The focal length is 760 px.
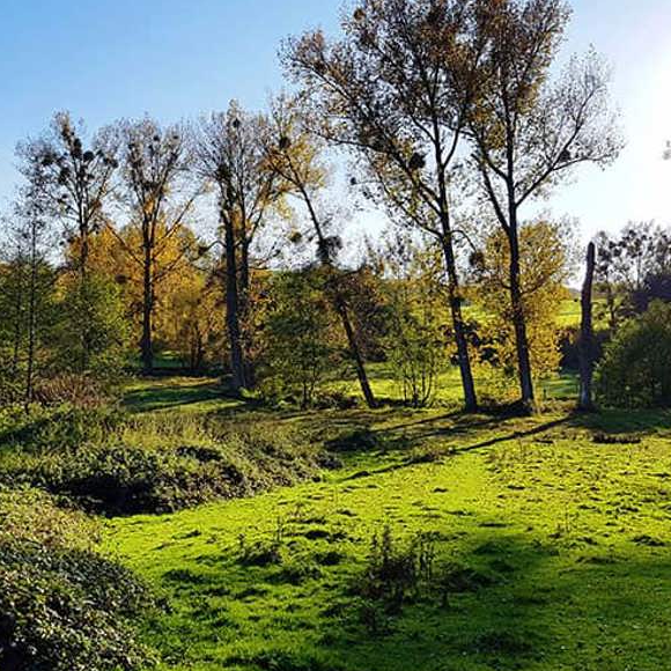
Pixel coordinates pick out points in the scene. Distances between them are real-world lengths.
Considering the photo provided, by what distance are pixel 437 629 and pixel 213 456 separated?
1152cm

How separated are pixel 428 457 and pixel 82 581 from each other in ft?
48.5

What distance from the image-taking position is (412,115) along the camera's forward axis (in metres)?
32.6

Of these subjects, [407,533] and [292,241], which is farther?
[292,241]

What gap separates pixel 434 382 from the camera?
4513 cm

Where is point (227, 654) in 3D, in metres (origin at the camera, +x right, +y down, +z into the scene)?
(-1.23, 3.63, 8.83)

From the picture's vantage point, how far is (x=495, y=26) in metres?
31.3

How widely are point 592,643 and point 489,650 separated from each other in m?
1.25

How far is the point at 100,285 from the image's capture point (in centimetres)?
3576

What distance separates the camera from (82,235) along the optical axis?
52.2 m

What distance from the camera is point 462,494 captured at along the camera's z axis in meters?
17.8

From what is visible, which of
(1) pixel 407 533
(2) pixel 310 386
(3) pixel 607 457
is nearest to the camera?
(1) pixel 407 533

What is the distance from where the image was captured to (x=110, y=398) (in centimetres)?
2821

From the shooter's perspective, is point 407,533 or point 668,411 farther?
point 668,411

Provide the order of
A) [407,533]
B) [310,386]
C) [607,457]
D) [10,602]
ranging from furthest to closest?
1. [310,386]
2. [607,457]
3. [407,533]
4. [10,602]

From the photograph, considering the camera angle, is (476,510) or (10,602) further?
(476,510)

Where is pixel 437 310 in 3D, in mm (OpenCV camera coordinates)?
(5379, -1320, 39848)

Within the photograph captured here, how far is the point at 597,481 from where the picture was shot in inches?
754

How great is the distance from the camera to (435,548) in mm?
12831

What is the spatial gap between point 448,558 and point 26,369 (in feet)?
76.3

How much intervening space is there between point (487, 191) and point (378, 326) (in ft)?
40.2

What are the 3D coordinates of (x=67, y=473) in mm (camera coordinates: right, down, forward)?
(-5985, 3080, 17138)

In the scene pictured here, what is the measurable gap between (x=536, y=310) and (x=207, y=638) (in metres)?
27.0
